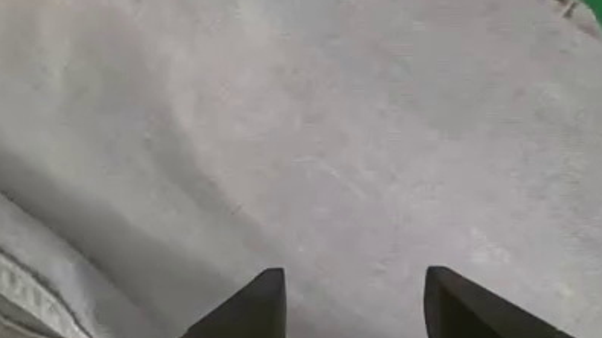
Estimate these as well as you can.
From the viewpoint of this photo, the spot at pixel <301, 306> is 202 millimetres away.
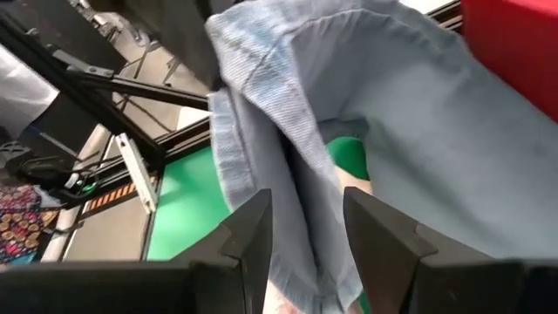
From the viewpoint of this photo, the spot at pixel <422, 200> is 292 millimetres away.
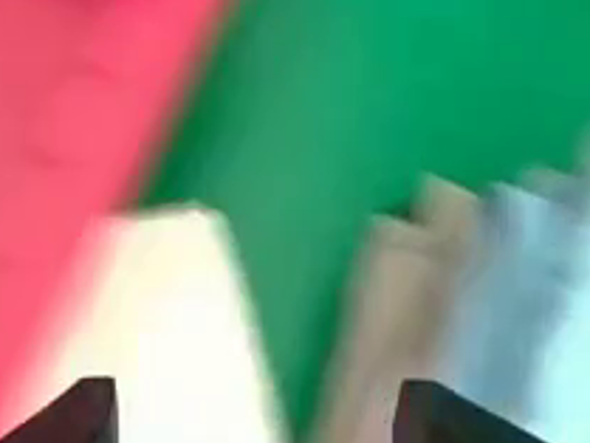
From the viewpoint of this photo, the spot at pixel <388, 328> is 452 millimetres away.
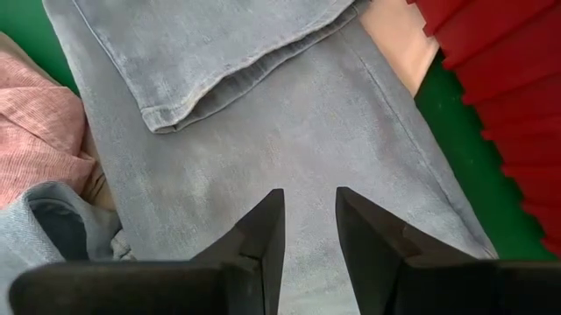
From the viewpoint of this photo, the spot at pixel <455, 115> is 239 millimetres away.
